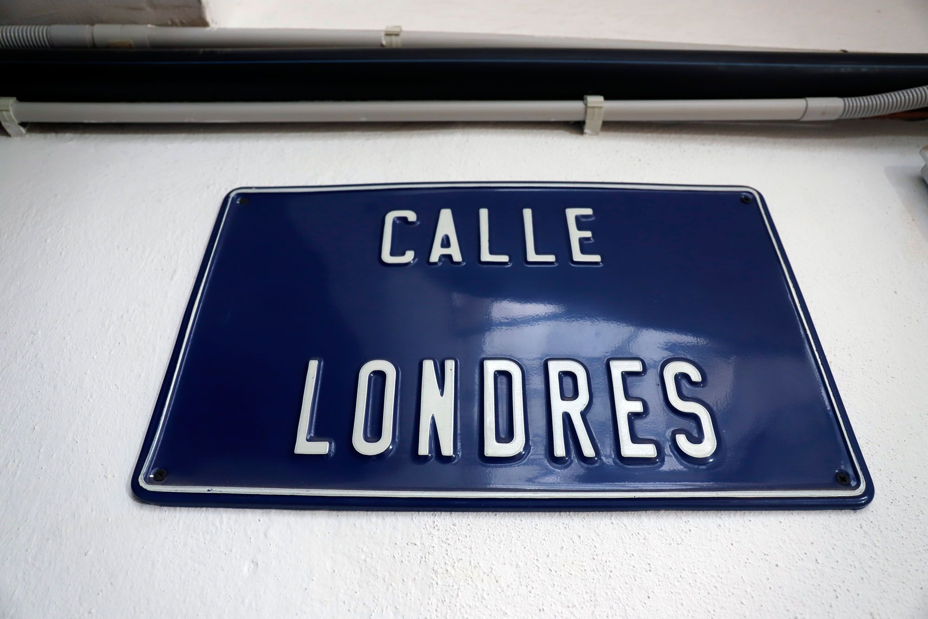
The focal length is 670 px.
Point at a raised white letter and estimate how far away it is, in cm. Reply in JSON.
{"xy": [689, 409], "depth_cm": 46.8}
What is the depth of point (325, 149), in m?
0.63
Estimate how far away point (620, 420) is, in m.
0.46
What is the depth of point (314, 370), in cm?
48.6
